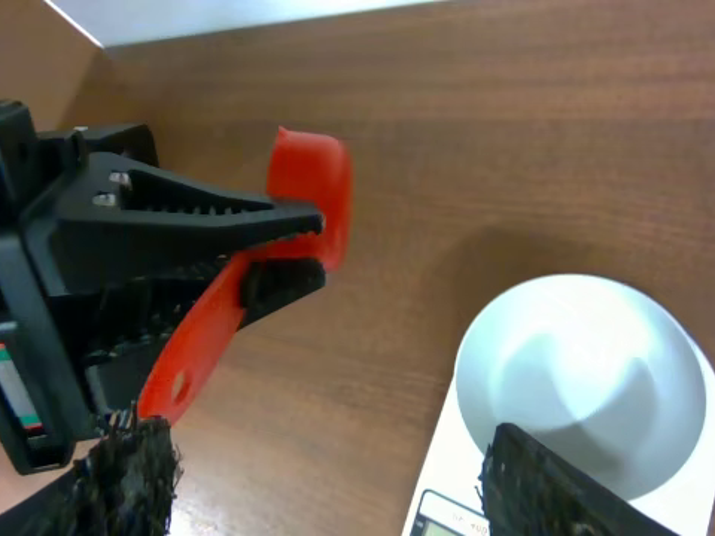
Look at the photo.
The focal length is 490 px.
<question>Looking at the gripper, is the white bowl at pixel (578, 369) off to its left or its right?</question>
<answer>right</answer>
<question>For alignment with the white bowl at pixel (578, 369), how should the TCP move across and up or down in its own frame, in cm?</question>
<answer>right 14.6 centimetres, down 10.5 centimetres</answer>
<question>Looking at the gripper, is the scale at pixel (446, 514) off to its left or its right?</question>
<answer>right</answer>
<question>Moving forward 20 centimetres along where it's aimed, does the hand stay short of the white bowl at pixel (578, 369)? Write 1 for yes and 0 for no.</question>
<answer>0</answer>
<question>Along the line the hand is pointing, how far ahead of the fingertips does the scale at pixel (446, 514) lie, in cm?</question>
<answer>14.6 centimetres</answer>
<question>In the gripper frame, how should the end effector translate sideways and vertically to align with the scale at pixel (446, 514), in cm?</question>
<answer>right 7.2 centimetres, down 20.5 centimetres</answer>
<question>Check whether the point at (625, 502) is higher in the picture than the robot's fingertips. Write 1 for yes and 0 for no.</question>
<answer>0</answer>
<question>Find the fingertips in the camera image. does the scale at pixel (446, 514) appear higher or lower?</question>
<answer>lower</answer>
